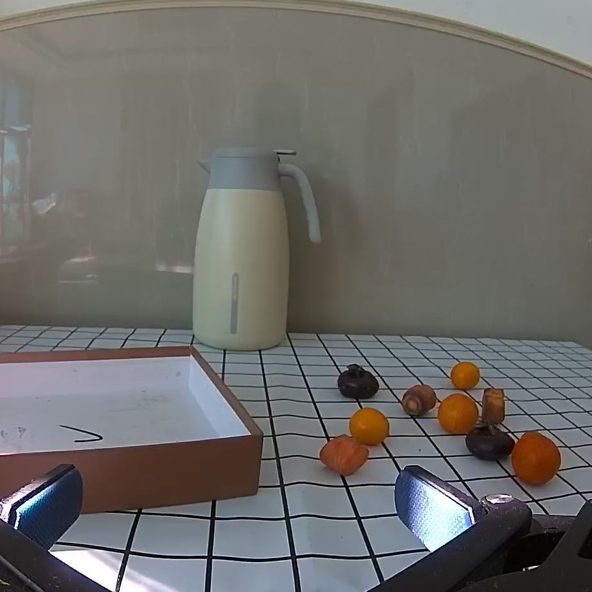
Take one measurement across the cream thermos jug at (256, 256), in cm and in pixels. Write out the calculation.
Real size ≈ 26.7 cm
Opposite edges: (252, 349), (262, 149)
Size in pixels = √((262 - 252)² + (349 - 149)²) = 200 px
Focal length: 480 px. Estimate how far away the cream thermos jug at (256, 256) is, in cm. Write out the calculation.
Distance = focal length · real size / size in pixels = 480 · 26.7 / 200 = 64.1 cm
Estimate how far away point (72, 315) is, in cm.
76.6
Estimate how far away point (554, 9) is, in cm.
60.7
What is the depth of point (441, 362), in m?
0.62
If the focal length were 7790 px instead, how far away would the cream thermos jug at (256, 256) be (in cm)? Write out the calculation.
Distance = focal length · real size / size in pixels = 7790 · 26.7 / 200 = 1040.0 cm
